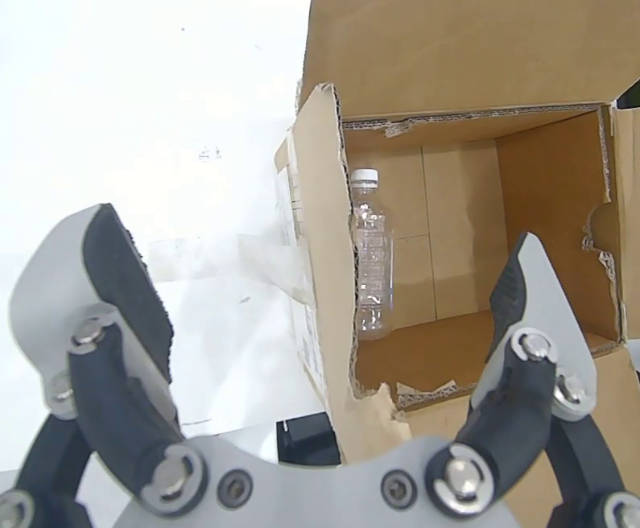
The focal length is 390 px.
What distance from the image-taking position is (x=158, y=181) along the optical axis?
15.94 inches

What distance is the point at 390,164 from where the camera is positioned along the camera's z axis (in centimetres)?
45.9

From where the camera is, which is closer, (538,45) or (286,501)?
(286,501)

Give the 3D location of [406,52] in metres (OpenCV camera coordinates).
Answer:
(0.056, -0.136, 0.231)

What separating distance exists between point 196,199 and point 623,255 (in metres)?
0.433

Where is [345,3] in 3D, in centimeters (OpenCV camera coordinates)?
(1.4, -14.0, 19.0)

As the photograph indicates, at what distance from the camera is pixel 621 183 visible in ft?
1.130

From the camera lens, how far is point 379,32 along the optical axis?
0.212m

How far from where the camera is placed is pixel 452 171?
47.9 centimetres

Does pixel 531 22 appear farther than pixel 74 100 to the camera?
No

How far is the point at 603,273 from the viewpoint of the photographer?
1.228ft

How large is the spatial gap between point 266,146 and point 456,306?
31.1 centimetres

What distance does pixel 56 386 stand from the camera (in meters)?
0.087

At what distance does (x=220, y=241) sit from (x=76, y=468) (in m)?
0.355

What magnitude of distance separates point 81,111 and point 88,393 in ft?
1.334

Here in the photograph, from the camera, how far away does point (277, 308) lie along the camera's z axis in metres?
0.455

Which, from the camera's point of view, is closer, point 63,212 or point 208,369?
point 63,212
